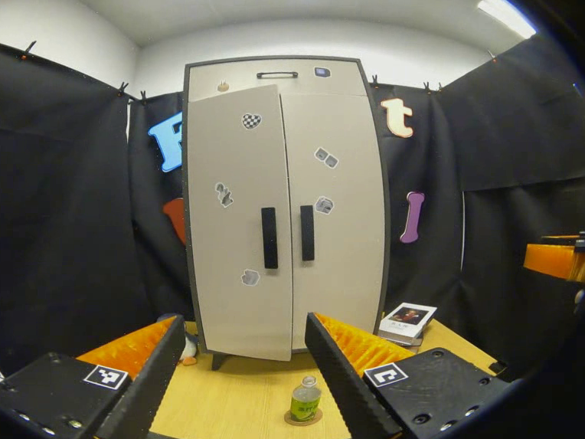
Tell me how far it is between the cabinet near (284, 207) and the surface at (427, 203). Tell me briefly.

About 1.084 m.

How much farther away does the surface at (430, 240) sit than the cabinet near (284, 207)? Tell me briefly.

The surface at (430, 240) is farther by 0.736 m.

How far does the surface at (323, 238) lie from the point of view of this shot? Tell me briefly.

Estimated at 0.621 m.

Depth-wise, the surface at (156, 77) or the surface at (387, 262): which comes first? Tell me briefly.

The surface at (387, 262) is the nearer one.

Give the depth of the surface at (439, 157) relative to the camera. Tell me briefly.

Somewhere near 1.252 m.

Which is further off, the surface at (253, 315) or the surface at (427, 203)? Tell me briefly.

The surface at (427, 203) is further away.

